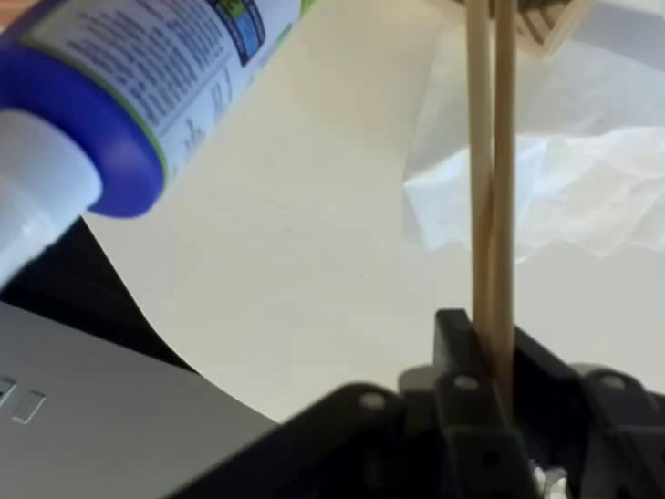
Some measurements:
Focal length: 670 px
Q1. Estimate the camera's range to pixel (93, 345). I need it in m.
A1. 3.059m

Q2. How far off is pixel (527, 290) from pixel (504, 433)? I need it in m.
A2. 0.271m

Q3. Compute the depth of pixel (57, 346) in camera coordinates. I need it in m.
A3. 3.063m

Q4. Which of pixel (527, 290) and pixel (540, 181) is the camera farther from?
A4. pixel (527, 290)

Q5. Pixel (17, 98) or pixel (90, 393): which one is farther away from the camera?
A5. pixel (90, 393)

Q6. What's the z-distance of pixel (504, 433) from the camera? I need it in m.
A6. 0.101m

